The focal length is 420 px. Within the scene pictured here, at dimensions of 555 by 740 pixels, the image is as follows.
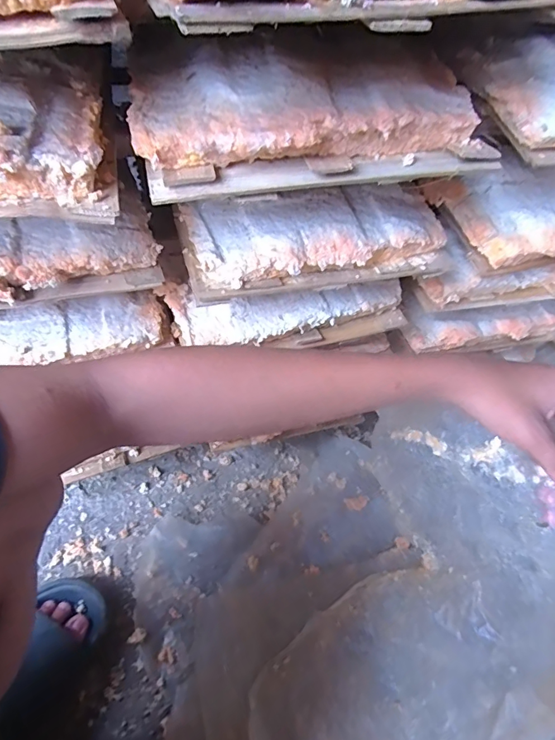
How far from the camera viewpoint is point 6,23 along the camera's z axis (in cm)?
17.3

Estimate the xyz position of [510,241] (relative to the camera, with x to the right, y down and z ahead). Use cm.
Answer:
(20.5, -11.3, 37.3)

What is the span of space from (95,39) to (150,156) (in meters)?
0.067

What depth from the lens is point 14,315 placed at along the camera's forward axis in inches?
13.56

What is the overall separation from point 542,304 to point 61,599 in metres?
0.688

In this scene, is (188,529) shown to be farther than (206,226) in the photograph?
Yes

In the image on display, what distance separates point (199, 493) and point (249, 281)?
1.313 ft

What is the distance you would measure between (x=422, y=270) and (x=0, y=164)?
30.6 cm

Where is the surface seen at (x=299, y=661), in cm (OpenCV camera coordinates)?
(2.6, 34.0, 49.6)

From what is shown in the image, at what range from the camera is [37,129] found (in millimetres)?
227

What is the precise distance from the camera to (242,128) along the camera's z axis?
0.245 meters

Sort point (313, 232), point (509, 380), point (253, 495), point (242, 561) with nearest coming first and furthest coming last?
point (509, 380) → point (313, 232) → point (242, 561) → point (253, 495)

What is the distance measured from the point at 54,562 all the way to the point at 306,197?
0.539 m

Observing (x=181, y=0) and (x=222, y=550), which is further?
(x=222, y=550)

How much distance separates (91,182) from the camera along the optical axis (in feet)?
0.764

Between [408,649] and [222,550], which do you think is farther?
[222,550]

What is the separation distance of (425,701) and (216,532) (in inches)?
12.03

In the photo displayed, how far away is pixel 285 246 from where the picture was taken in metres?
0.317

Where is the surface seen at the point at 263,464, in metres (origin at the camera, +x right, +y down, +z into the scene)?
(-0.022, 0.147, 0.663)

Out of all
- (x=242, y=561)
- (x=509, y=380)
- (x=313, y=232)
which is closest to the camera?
(x=509, y=380)

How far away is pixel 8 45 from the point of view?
0.171m

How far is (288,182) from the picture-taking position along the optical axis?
264mm

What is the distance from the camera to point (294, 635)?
1.663ft
